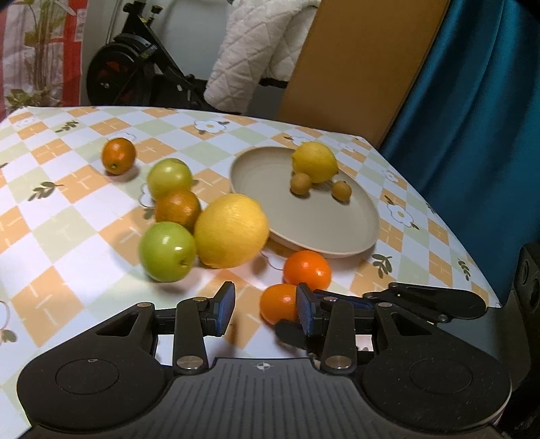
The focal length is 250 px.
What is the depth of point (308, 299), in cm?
11.8
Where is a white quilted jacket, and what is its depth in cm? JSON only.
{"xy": [267, 32], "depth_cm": 59.9}
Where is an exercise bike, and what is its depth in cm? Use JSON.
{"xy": [122, 76], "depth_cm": 89.6}
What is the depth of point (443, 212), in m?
0.521
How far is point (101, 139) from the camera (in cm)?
29.6
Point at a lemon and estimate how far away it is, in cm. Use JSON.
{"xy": [231, 230], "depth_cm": 18.5}
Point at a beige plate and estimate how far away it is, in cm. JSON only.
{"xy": [321, 224], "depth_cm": 29.1}
